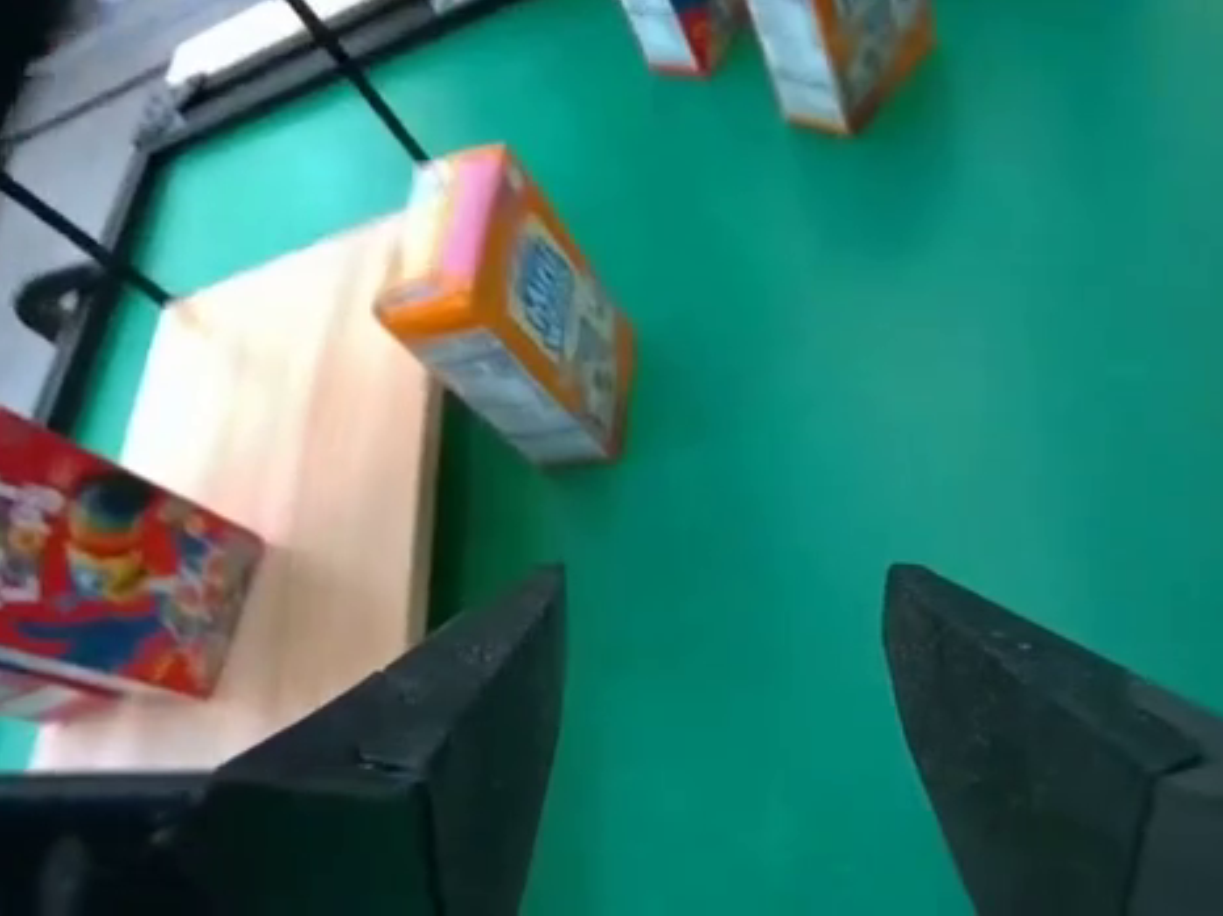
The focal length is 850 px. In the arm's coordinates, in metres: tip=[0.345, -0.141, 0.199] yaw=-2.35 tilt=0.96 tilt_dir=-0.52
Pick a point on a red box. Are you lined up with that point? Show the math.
Red box: at (27, 560)
Going straight down, the gripper lands at: (906, 832)
Offset right in the picture ≈ -0.267 m
Offset up in the picture ≈ 0.083 m
Picture right, in the arm's axes = (cos(yaw), sin(yaw)) = (cos(-2.35), sin(-2.35)) = (-0.703, -0.711)
Picture up, in the arm's axes = (-sin(yaw), cos(yaw)) = (0.711, -0.703)
Move = offset right × picture right + offset up × picture up = -0.267 × (-0.703, -0.711) + 0.083 × (0.711, -0.703) = (0.247, 0.131) m
Target = tip + move = (0.345, -0.141) + (0.247, 0.131) = (0.592, -0.010) m
Length of the move = √(0.247² + 0.131²) = 0.280 m
Lined up (within 0.02 m)? 0.280 ≥ 0.02, so no
